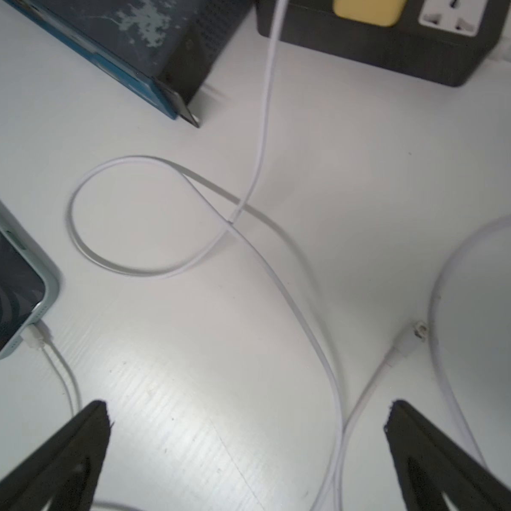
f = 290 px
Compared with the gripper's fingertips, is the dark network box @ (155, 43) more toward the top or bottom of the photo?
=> Top.
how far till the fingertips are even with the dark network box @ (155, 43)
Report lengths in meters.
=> 0.157 meters.
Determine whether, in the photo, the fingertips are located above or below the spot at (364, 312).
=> Below.
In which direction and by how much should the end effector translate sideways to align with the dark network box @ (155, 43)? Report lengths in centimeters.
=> 6.0 centimeters left.
